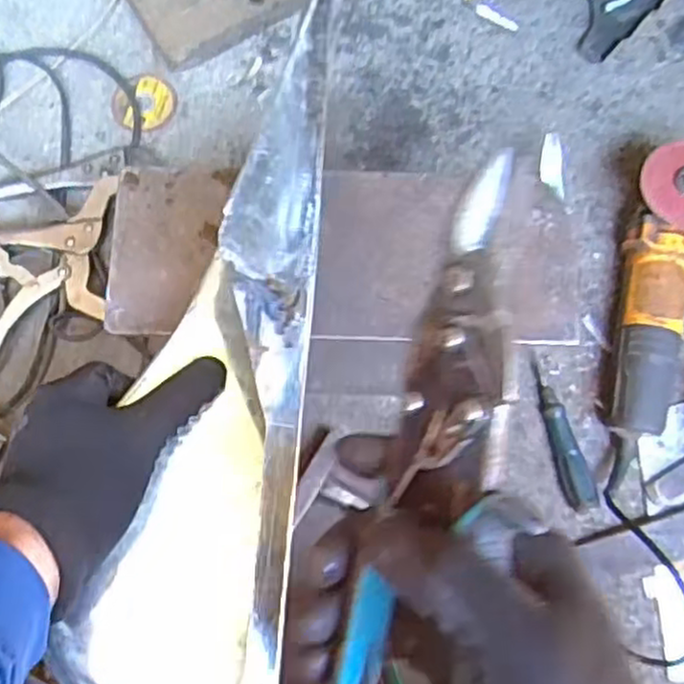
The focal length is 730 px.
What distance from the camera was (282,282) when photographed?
409 millimetres

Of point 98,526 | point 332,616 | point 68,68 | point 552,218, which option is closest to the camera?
point 332,616

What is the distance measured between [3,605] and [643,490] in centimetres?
61.7

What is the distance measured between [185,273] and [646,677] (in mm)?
574

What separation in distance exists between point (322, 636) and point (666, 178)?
587mm

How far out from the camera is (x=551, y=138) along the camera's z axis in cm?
73.3

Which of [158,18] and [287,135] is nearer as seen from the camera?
[287,135]

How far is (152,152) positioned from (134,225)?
306mm

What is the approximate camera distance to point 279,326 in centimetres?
40.0

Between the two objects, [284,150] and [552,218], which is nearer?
[284,150]

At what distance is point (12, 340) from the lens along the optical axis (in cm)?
73.1

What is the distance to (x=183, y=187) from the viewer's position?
1.692 ft

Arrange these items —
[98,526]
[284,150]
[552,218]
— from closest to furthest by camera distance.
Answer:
[98,526] → [284,150] → [552,218]

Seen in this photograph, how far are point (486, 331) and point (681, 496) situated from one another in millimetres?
556

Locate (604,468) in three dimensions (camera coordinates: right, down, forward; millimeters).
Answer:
(261, 127, 746)

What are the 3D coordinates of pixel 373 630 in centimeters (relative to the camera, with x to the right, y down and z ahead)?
(1.2, 11.9, 30.4)

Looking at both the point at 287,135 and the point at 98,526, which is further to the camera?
the point at 287,135

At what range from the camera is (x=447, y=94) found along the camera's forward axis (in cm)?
82.8

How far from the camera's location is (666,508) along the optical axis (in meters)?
0.73

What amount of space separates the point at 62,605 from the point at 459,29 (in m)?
0.74

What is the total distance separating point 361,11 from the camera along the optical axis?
2.783 feet

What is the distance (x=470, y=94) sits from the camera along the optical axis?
0.83 metres

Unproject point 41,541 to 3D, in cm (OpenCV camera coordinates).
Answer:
(-13.9, 9.2, 33.4)
